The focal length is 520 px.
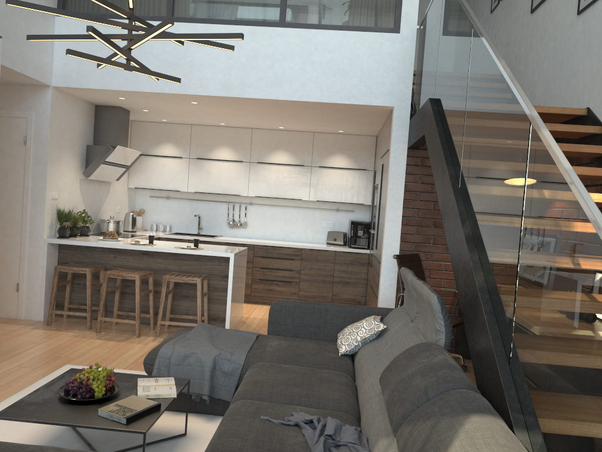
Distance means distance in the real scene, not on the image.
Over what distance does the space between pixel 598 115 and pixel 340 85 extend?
2284 millimetres

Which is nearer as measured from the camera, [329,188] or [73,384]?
[73,384]

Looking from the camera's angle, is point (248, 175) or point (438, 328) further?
point (248, 175)

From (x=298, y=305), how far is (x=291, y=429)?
1.66 meters

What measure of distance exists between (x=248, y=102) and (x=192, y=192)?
233 centimetres

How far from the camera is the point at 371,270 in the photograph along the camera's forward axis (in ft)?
20.8

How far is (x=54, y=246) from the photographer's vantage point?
5484mm

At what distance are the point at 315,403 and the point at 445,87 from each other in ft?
7.56

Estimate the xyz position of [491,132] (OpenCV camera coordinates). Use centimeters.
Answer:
(89, -44, 244)

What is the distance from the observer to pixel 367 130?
6698 mm

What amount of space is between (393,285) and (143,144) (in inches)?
166

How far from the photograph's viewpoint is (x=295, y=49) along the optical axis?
5111mm

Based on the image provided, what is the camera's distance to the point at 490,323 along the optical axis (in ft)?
7.06

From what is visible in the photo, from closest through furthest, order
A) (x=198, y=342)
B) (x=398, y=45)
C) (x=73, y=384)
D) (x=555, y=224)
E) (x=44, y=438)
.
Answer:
1. (x=555, y=224)
2. (x=73, y=384)
3. (x=44, y=438)
4. (x=198, y=342)
5. (x=398, y=45)

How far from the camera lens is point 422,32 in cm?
495

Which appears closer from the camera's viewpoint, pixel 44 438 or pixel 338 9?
pixel 44 438

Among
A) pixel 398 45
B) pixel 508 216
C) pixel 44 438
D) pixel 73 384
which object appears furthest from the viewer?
pixel 398 45

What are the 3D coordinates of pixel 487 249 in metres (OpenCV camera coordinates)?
(0.85, 0.11, 2.36)

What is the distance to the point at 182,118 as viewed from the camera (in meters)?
6.78

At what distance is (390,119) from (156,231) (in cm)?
396

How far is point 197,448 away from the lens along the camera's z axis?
112 inches

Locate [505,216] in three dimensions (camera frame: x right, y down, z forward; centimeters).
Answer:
(84, -4, 215)

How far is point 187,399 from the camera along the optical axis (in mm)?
2964
